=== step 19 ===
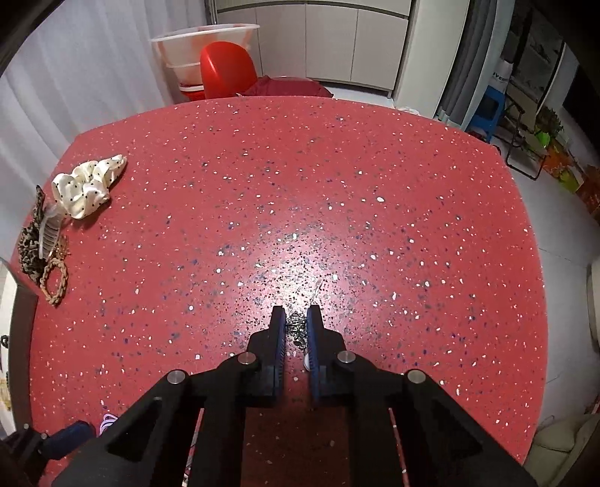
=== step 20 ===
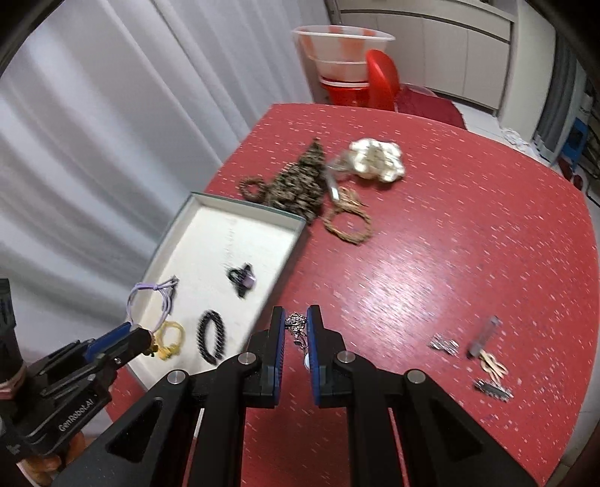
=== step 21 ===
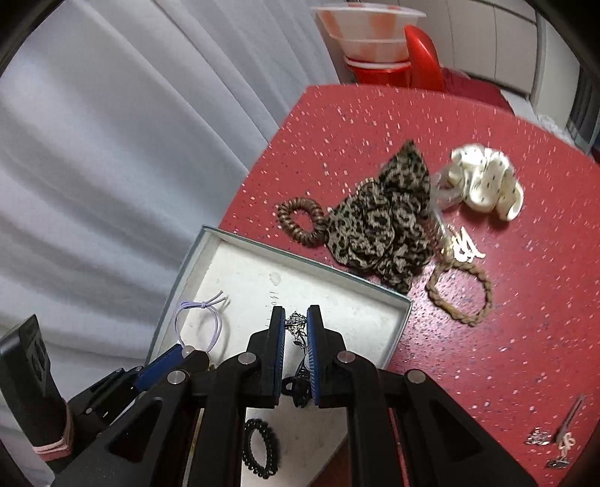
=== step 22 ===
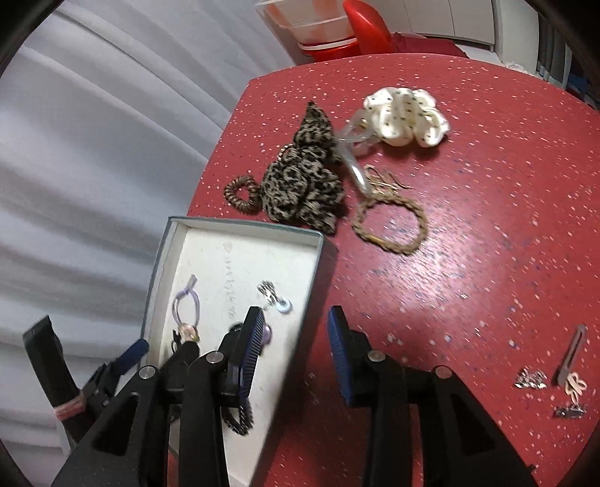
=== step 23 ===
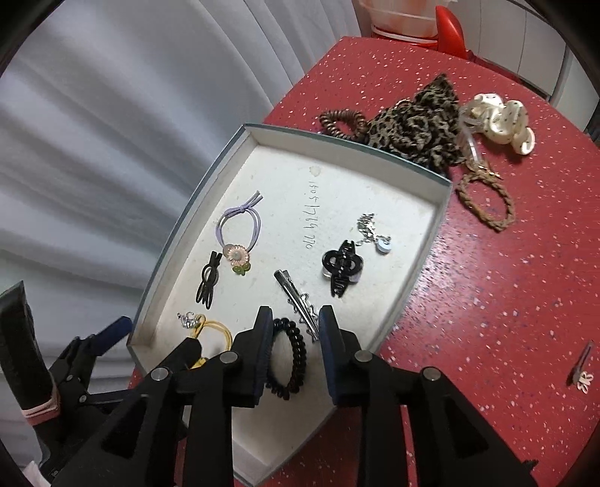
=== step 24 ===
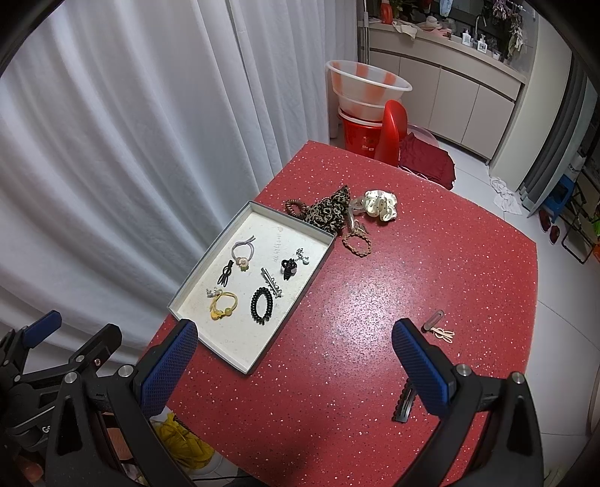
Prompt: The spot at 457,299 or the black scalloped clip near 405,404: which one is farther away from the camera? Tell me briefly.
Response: The spot at 457,299.

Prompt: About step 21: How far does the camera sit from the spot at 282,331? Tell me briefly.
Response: 10.1 centimeters, roughly.

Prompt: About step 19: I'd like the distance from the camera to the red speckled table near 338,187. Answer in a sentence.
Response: I'd say 16.7 centimeters.

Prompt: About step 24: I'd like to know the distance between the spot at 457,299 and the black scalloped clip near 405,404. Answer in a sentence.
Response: It comes to 22.3 centimeters.

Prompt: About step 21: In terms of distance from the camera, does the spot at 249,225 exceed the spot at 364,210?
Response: yes

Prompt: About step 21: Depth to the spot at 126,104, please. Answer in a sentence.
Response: I'd say 24.1 centimeters.

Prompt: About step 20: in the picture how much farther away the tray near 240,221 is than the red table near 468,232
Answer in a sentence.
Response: Depth difference is 9.7 centimeters.

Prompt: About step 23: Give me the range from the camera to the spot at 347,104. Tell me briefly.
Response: 22.1 centimeters from the camera.

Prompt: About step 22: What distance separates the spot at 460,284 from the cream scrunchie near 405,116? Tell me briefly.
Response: Best guess: 13.1 centimeters.

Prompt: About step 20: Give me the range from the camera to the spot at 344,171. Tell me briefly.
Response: Estimated at 29.1 centimeters.

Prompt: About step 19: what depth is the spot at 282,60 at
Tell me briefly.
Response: Approximately 106.8 centimeters.

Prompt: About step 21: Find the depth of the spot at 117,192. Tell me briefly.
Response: 27.6 centimeters, roughly.

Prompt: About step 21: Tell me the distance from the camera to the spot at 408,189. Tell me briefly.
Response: 15.1 centimeters, roughly.

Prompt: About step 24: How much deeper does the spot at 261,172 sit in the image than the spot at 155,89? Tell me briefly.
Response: Approximately 46.4 centimeters.

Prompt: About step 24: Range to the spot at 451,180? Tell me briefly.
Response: 81.6 centimeters from the camera.

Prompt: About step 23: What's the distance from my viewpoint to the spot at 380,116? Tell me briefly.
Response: Estimated at 17.4 centimeters.

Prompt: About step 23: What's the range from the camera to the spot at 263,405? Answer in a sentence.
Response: That's 16.6 centimeters.

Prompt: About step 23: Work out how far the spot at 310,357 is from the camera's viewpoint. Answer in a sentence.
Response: I'd say 16.5 centimeters.

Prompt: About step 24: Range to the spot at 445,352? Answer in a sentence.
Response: The depth is 32.1 centimeters.

